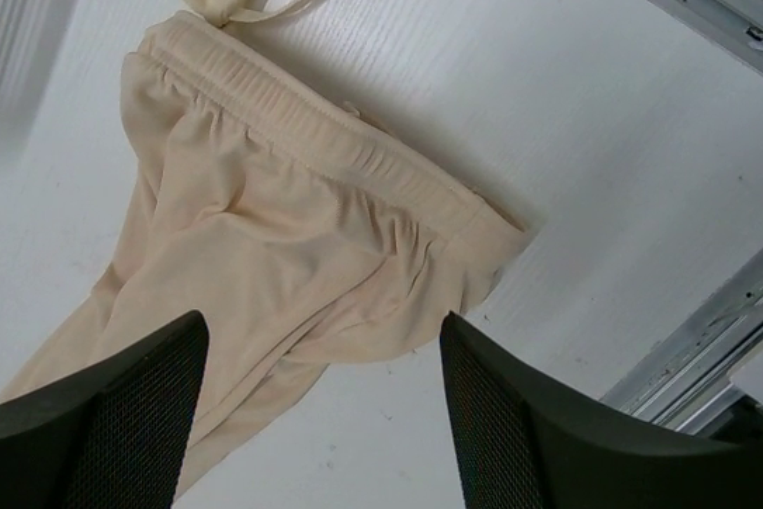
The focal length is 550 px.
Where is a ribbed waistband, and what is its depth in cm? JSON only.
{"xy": [283, 111], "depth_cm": 26.5}
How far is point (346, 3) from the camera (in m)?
0.299
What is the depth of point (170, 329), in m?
0.129
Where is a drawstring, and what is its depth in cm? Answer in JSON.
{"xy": [221, 10], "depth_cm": 30.3}
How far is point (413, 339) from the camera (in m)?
0.348
